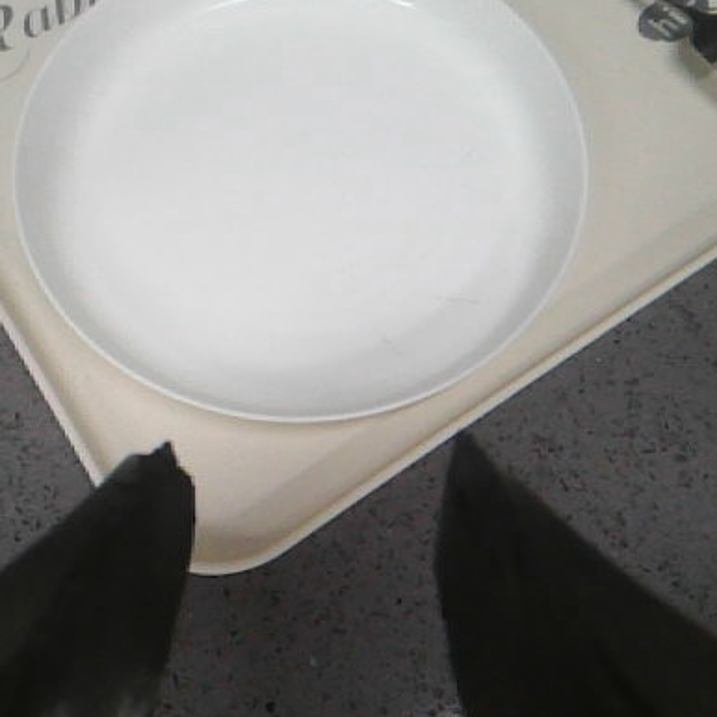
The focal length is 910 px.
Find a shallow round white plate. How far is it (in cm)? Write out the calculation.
Position in the image: (301, 153)
Endpoints: (15, 176), (584, 176)
Size in the image = 584 - 15 = 569 px
Actual size: about 18.5 cm
Distance from the camera = focal length * actual size / size in the image = 910 * 18.5 / 569 = 29.6 cm
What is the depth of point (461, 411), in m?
0.28
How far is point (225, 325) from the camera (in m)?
0.29
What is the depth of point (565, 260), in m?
0.28
